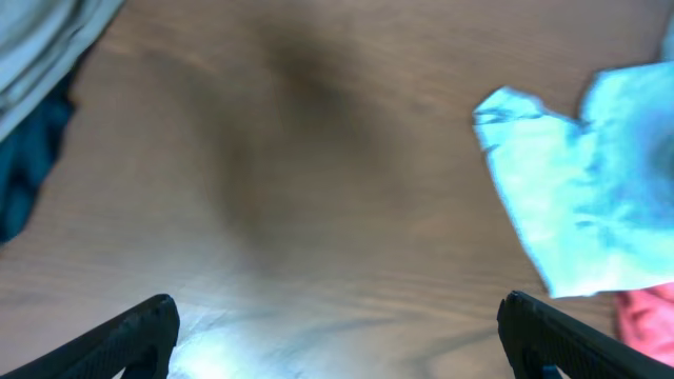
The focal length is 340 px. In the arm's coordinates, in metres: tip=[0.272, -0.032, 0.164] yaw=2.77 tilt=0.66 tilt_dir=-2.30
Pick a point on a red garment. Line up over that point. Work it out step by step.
Red garment: at (645, 304)
Where the gripper would land: (279, 268)
Gap right in the image: about 0.344 m
Gap up in the image: about -0.038 m
Image right, in the arm's axes = (cos(yaw), sin(yaw)) = (cos(2.77), sin(2.77)) = (-0.932, 0.363)
Image up, in the arm's axes = (-sin(yaw), cos(yaw)) = (-0.363, -0.932)
Move = gap right * image right + gap up * image up = 0.344 * (-0.932, 0.363) + (-0.038) * (-0.363, -0.932) = (-0.307, 0.160) m
Target = tip + move = (0.272, -0.032) + (-0.307, 0.160) = (-0.035, 0.128) m
Length of the move = sqrt((-0.307)^2 + 0.160^2) = 0.346 m
Lined up already (within 0.02 m)? 0.346 >= 0.02, so no
